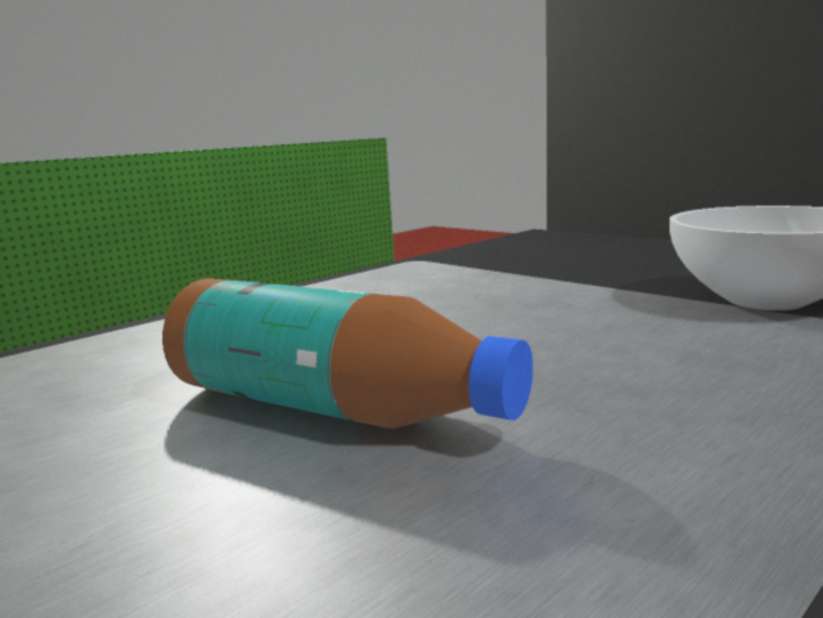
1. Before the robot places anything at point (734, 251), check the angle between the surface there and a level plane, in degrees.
76 deg
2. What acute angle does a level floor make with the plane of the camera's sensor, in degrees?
75 deg
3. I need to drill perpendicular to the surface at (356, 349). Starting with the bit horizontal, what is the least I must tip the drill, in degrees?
28 deg
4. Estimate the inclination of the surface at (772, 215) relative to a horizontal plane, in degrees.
83 deg
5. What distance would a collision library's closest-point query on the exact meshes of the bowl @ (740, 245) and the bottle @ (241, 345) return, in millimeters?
186 mm
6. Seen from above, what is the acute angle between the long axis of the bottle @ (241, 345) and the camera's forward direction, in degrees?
58 deg
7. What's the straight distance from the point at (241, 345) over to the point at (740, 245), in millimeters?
276 mm
